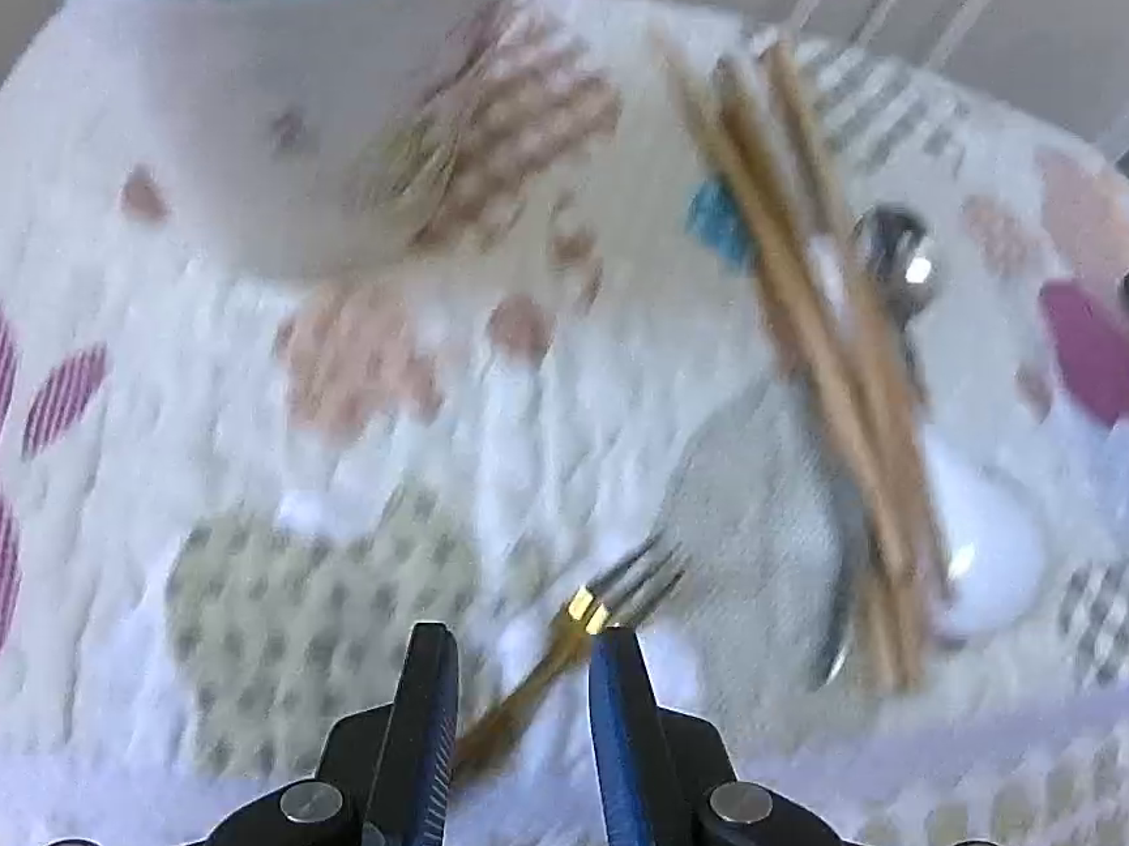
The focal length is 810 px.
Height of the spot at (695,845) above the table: 11.7 cm
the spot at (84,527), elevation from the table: 0.0 cm
